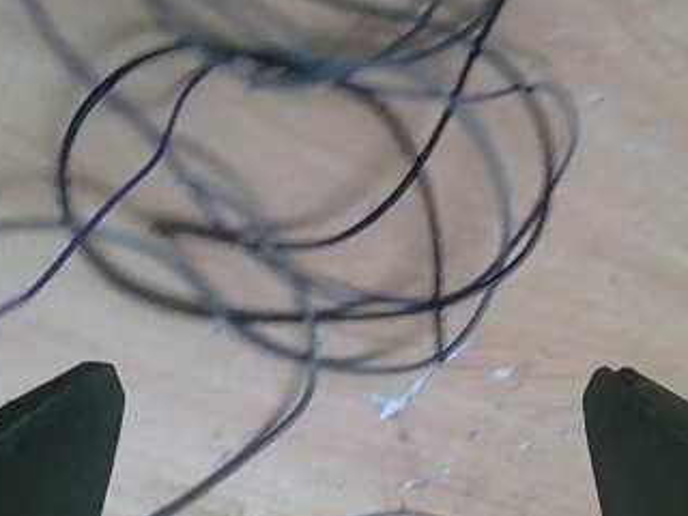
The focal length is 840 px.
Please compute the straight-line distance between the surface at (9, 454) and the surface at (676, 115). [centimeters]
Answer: 26.9 cm
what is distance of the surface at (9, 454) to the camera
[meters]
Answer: 0.101 m
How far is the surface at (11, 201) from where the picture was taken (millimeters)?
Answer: 225 mm
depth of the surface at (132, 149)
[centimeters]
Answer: 23.4 cm
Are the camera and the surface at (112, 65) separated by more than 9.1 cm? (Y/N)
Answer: Y
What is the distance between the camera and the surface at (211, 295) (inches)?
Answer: 10.0 in
